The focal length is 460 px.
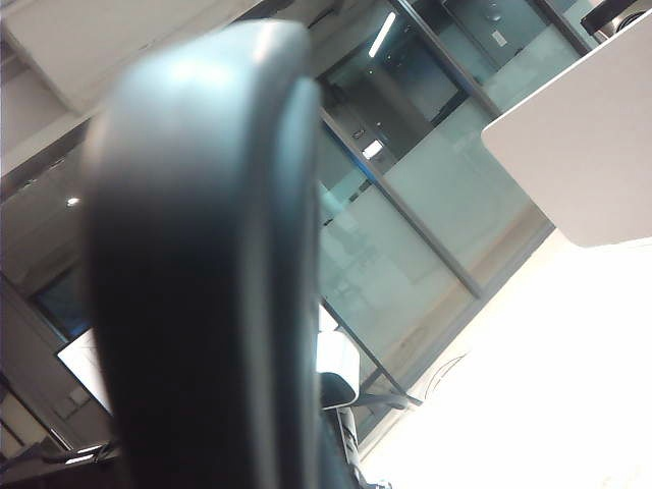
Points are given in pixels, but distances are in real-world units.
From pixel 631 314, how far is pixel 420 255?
217.8 centimetres

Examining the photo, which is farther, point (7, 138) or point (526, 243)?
point (526, 243)

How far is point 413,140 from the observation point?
2965 mm

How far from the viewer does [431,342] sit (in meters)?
2.83

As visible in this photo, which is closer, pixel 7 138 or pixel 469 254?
pixel 7 138

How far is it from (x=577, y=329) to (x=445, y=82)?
258.0 cm

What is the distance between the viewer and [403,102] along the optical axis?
2.98m

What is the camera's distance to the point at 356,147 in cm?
291.3

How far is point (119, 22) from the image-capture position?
76.31 inches

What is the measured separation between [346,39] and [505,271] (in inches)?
70.64

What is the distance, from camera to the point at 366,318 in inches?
109.48

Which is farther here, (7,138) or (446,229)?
(446,229)

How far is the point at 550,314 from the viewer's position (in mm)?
872

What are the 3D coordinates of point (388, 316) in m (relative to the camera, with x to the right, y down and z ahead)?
(0.344, 0.444, 2.802)

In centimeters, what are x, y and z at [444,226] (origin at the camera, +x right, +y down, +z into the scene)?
(71.2, -10.3, 292.2)

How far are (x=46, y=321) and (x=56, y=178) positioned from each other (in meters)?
0.76

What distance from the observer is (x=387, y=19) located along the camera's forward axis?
3.03m
